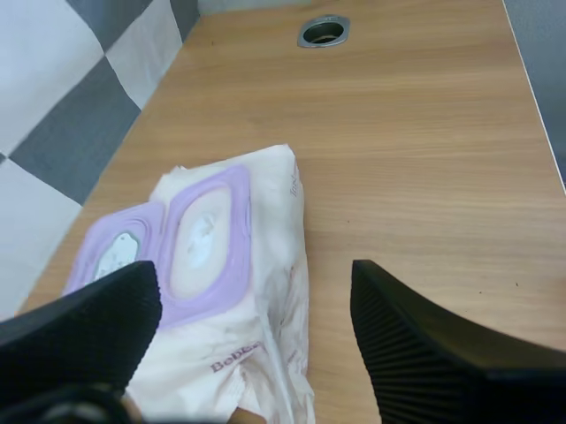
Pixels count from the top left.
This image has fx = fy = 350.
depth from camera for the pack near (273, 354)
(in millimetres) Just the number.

191

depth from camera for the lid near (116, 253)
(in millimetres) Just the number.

240

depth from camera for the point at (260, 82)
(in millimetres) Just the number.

438

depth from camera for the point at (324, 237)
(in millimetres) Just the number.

288

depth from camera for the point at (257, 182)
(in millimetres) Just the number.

245

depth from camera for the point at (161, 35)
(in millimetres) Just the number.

487

